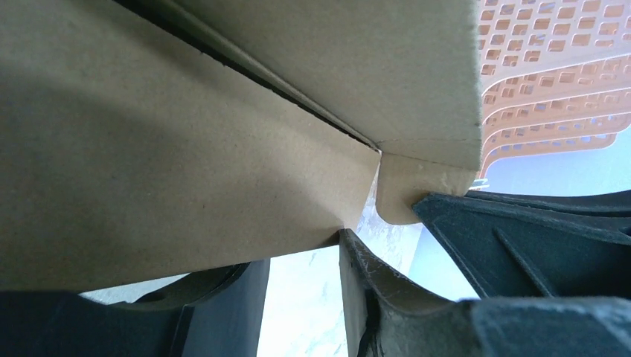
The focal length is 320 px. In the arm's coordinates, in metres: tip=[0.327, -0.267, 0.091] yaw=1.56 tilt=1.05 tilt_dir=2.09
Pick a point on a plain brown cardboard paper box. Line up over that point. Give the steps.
Plain brown cardboard paper box: pixel (174, 175)
Where the gripper would land: (303, 235)
Offset right in the picture ~ -0.066 m
Offset up in the picture ~ 0.053 m
Picture right, in the arm's axes = (cos(yaw), sin(yaw)) = (cos(1.56), sin(1.56)) = (0.011, 1.000)
Picture up, in the arm's axes = (-sin(yaw), cos(yaw)) = (-1.000, 0.011)
Move = offset right * picture right + offset up * picture up = -0.066 * (0.011, 1.000) + 0.053 * (-1.000, 0.011) = (-0.054, -0.065) m
New position = tip + move = (0.327, -0.267) + (-0.054, -0.065) = (0.273, -0.332) m
Distance to move = sqrt((-0.054)**2 + (-0.065)**2) = 0.085 m
Already lined up (within 0.02 m)? 0.085 >= 0.02, so no
